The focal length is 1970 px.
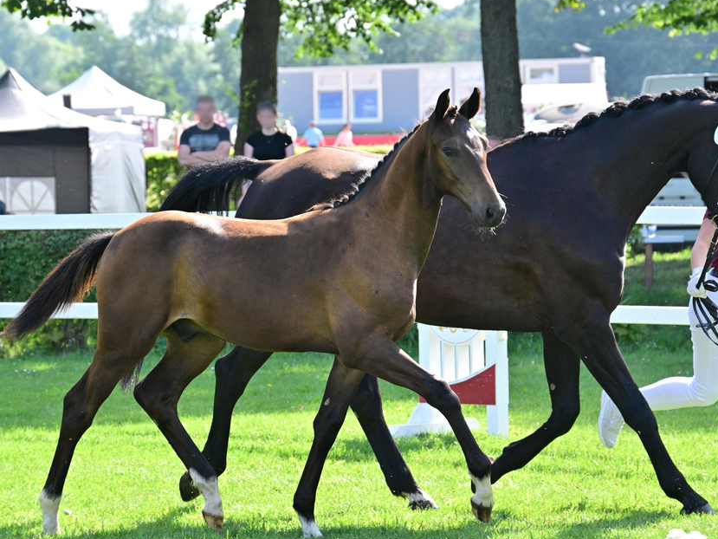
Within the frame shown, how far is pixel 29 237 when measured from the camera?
820 inches

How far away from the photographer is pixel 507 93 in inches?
942

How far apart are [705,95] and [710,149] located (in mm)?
443

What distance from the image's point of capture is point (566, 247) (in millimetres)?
10259

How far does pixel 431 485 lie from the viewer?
1160 centimetres

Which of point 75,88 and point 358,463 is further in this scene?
point 75,88

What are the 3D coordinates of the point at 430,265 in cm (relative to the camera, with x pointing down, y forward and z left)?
(-2, 1083, -39)

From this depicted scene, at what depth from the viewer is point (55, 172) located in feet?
109

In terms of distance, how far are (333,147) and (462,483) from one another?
8.20ft

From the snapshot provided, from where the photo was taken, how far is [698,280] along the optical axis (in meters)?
10.7

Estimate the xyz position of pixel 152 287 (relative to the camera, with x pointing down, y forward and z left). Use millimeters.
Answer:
(83, 9170, 962)

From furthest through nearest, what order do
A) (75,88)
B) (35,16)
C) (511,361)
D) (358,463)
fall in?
(75,88), (35,16), (511,361), (358,463)

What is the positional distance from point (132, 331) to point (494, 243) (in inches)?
91.2

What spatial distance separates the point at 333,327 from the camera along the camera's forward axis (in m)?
8.93

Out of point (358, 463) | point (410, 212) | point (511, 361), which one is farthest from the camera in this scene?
point (511, 361)

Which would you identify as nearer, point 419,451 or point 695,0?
point 419,451

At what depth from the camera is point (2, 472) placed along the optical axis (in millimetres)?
11996

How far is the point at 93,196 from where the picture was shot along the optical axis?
33.5m

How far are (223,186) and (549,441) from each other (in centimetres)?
271

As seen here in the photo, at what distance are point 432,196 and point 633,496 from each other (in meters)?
2.74

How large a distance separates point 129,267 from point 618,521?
2729 mm

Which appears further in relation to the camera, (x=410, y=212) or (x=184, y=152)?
(x=184, y=152)

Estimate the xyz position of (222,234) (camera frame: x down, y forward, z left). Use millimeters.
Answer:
(-167, 9403, 652)
